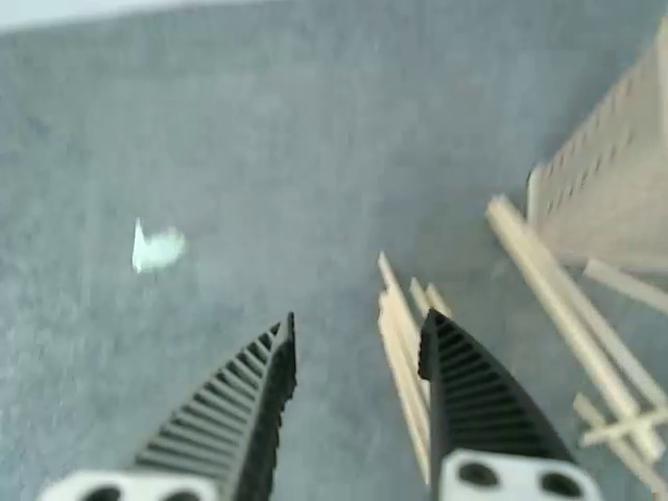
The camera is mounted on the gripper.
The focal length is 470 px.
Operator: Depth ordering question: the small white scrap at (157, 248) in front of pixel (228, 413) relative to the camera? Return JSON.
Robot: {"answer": false}
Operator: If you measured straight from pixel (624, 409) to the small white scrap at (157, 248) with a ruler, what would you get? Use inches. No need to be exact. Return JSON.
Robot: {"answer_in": 13}
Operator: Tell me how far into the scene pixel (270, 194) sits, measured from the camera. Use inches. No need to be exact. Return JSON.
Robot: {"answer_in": 14}
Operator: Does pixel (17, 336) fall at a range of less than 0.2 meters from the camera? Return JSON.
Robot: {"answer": false}
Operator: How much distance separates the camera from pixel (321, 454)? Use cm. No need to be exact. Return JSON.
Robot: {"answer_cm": 31}
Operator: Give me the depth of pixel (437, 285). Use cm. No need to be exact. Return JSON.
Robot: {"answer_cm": 33}
